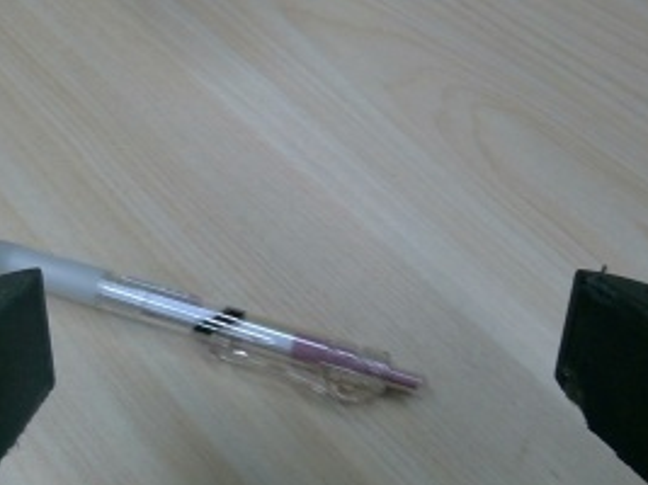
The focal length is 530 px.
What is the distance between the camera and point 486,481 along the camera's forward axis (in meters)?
0.147

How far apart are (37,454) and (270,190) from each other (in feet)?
0.348

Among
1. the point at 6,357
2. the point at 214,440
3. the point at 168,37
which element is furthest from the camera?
the point at 168,37

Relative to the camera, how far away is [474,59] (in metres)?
0.217

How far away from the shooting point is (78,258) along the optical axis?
0.159 meters

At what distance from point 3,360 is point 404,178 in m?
0.146

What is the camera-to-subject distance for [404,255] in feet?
0.572

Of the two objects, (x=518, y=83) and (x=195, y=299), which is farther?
(x=518, y=83)

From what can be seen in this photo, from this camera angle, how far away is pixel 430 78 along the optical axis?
8.26 inches

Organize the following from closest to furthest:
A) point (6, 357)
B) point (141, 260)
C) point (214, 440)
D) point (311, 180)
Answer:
1. point (6, 357)
2. point (214, 440)
3. point (141, 260)
4. point (311, 180)

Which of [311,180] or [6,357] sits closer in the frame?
[6,357]

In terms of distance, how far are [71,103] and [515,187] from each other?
0.531 feet

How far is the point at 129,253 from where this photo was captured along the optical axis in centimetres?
16.2

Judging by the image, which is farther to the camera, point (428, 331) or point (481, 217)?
point (481, 217)

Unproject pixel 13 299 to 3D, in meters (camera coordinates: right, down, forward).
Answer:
(-0.043, 0.008, 0.068)

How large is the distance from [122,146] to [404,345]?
0.116 m

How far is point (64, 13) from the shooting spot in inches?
8.04

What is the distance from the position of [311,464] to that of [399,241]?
0.245 feet

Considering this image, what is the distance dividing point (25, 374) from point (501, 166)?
16.9cm

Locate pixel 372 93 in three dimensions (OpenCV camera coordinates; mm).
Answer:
(18, -56, 203)

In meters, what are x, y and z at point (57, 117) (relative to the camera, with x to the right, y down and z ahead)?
(-0.097, -0.046, 0.181)

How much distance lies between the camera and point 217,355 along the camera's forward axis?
0.497 ft

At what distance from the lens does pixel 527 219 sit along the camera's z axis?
0.187 metres
